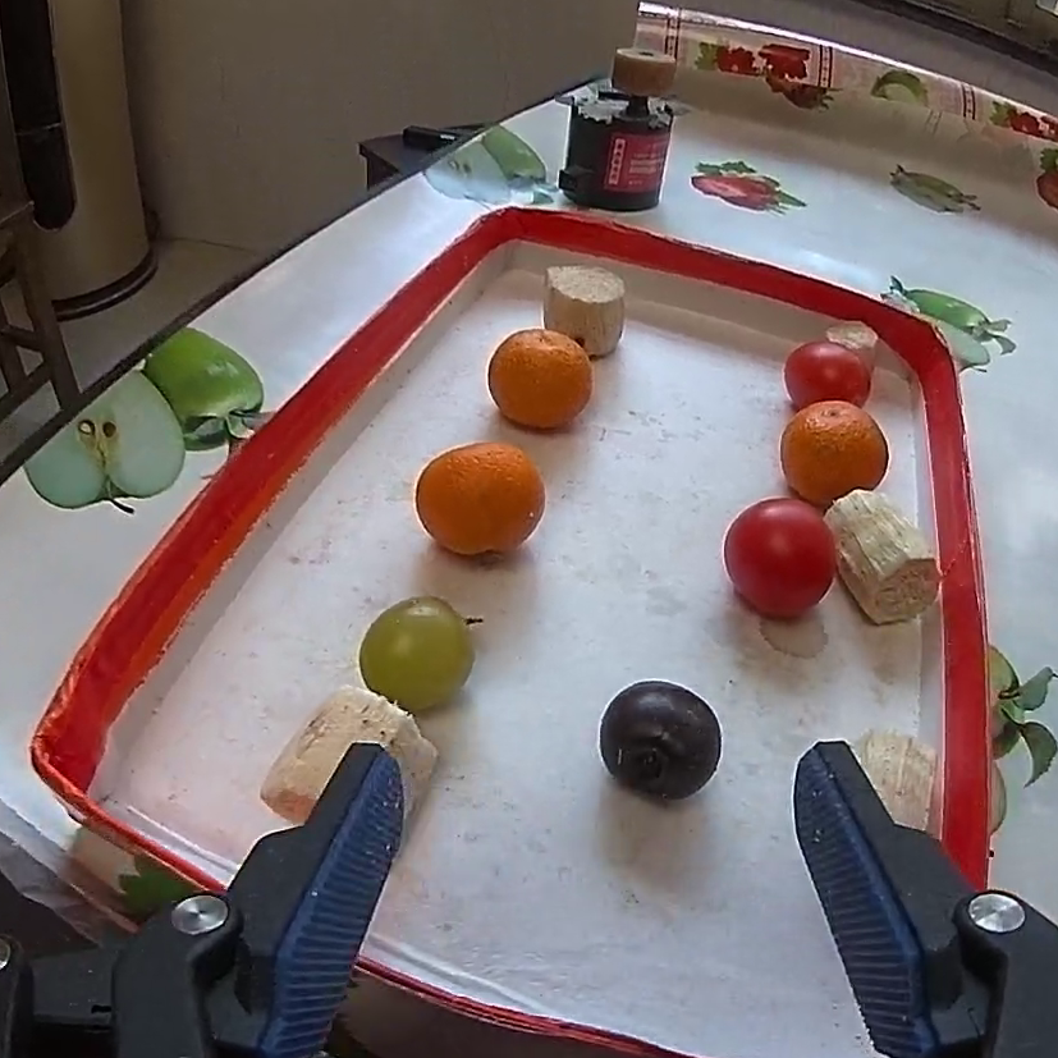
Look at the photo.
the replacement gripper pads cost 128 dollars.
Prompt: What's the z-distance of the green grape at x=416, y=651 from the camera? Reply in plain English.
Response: It's about 7 in away.

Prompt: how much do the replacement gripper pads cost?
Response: they cost 128 dollars.

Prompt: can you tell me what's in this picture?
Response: a gripper is reaching over a shallow white box with red edges that holds small round fruits and some pale chunky pieces, on a table with a fruit-print cover.

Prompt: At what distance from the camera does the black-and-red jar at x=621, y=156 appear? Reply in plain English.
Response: Maybe 16 in.

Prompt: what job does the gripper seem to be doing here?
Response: picking up or sorting small items

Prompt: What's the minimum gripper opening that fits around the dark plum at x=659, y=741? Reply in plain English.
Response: Something like 1 in.

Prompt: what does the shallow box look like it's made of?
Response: cardboard, by the look of it

